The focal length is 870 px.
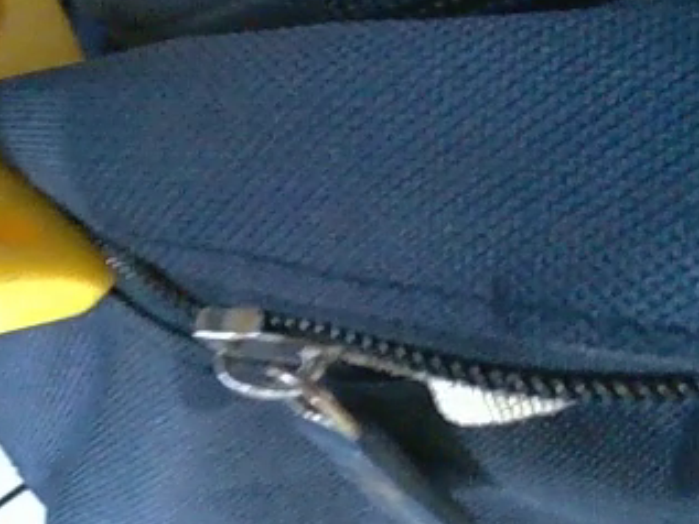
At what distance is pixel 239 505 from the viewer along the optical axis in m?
0.11

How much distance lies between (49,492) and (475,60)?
9.3cm

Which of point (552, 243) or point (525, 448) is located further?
point (525, 448)

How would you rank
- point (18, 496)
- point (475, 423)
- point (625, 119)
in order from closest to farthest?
point (625, 119) < point (475, 423) < point (18, 496)

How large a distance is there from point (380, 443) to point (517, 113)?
0.04 m

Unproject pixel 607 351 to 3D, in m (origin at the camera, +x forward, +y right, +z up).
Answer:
(0.065, 0.019, -0.007)

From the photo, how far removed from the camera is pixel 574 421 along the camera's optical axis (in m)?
0.08

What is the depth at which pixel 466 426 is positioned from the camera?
8.6 centimetres

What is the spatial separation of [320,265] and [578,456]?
0.04 meters

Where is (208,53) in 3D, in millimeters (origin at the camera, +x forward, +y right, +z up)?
(77, -12, 18)

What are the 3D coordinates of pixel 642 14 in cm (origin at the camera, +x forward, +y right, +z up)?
(6.2, 2.0, 1.7)

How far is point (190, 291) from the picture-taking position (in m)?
0.08

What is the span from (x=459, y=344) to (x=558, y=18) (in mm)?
26

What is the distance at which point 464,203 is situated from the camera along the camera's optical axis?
0.217 ft

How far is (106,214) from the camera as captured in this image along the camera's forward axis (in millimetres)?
82

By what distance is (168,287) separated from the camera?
8.7 centimetres

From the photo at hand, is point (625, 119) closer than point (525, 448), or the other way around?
point (625, 119)

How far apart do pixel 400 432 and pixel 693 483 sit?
0.03 meters

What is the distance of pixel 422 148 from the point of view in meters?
0.07

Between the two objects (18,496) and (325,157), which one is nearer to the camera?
(325,157)

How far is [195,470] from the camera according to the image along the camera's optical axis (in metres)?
0.11

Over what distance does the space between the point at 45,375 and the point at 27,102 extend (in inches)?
1.80

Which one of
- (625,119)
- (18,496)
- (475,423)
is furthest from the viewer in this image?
(18,496)
